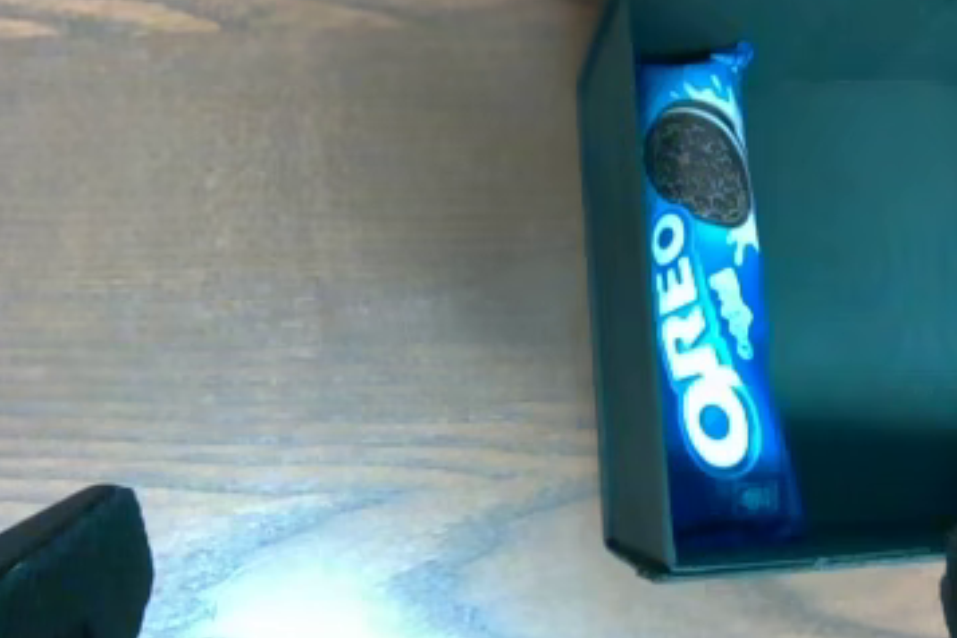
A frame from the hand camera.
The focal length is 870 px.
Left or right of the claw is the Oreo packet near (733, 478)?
right
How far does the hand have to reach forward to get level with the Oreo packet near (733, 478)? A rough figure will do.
5 in
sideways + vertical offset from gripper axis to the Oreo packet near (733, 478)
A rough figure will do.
2 in right and 4 in down
